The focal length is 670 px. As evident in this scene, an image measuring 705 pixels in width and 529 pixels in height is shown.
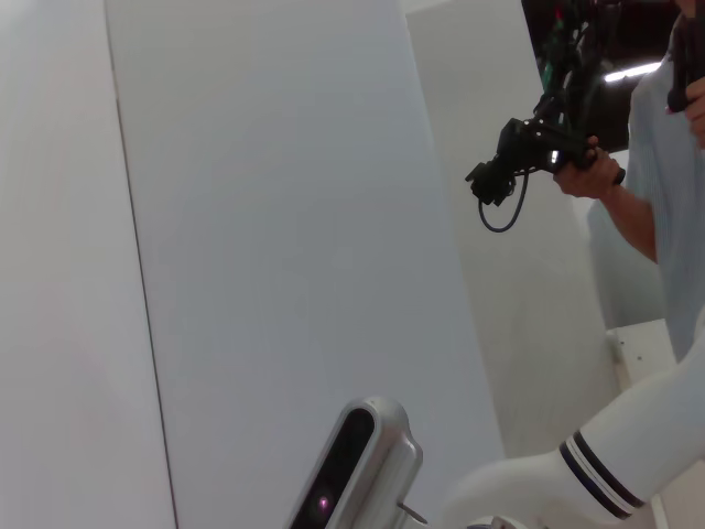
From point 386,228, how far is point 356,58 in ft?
0.745

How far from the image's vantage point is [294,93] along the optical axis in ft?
2.863

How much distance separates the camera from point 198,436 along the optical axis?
82.3 centimetres

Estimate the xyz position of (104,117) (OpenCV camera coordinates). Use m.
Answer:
(-0.307, -0.192, 0.860)

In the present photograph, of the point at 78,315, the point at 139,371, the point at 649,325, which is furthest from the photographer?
the point at 649,325

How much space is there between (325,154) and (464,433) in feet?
1.251

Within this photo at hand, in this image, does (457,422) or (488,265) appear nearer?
(457,422)

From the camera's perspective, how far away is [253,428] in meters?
0.815

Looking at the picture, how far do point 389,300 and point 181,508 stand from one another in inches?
13.88

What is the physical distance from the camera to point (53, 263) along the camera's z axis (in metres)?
0.682

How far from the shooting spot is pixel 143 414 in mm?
793

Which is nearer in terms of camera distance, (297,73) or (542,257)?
(297,73)

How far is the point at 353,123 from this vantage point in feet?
2.809

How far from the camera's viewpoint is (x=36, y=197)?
681 millimetres

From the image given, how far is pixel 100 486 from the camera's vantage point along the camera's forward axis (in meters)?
0.677

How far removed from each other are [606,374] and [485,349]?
13.00 inches

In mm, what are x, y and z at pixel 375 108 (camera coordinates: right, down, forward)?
(37, -203, 856)
